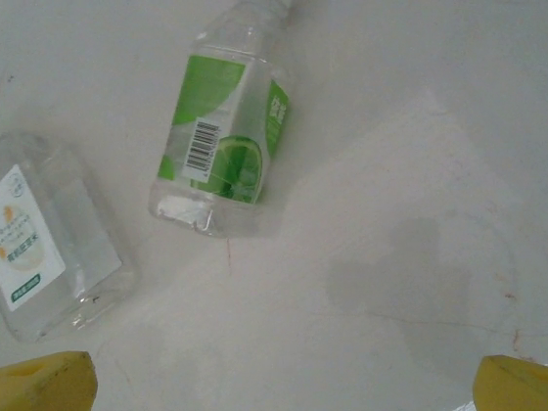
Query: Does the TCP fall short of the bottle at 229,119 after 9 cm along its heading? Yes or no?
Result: Yes
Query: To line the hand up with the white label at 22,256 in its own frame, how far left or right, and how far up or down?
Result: Go 18.0 cm left and 6.0 cm down.
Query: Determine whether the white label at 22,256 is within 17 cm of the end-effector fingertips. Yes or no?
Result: No
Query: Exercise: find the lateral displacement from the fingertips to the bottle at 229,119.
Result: About 3.0 cm left, I think.
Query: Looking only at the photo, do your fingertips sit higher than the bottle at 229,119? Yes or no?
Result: No.
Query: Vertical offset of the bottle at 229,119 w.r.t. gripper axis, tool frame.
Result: Should be 3.4 cm up.
